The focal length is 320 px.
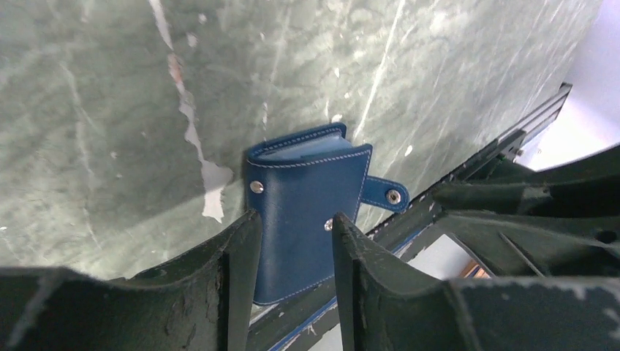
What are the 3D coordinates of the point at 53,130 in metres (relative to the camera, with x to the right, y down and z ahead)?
(-0.084, -0.016, 0.103)

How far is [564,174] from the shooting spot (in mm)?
190

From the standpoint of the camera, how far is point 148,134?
0.406 feet

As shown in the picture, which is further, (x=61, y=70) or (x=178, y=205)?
(x=178, y=205)

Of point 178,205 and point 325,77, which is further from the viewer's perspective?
point 325,77

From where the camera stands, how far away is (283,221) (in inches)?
6.84

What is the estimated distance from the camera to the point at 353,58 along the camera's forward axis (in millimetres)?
176

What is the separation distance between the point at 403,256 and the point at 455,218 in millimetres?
216

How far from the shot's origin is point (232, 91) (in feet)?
0.453

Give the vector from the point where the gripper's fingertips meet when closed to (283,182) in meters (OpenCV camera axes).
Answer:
(-0.007, -0.015, 0.012)

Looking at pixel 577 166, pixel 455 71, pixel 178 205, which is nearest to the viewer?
pixel 178 205

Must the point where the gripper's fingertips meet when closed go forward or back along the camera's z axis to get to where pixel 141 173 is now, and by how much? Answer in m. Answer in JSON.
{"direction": "back", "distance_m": 0.020}

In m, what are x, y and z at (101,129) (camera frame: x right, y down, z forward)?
(-0.074, -0.017, 0.112)

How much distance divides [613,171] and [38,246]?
0.284 m

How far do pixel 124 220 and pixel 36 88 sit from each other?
2.37 inches

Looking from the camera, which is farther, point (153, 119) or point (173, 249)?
point (173, 249)

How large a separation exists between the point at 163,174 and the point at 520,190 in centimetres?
20.3

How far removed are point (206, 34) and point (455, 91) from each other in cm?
23.0

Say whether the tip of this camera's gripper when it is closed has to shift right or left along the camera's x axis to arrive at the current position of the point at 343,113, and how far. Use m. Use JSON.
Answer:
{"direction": "right", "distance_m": 0.027}

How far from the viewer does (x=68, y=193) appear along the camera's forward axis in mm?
115

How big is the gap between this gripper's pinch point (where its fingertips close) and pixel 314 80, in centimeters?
7.1

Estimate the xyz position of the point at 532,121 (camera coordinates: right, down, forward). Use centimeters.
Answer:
(36.1, -9.0, 50.4)

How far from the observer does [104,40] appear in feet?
0.329

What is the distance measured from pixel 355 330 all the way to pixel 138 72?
0.357 ft

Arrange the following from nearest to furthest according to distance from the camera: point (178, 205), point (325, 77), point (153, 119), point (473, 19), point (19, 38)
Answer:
point (19, 38) → point (153, 119) → point (178, 205) → point (325, 77) → point (473, 19)

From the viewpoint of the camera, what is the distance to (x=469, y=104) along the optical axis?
12.21 inches

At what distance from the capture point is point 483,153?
0.411m
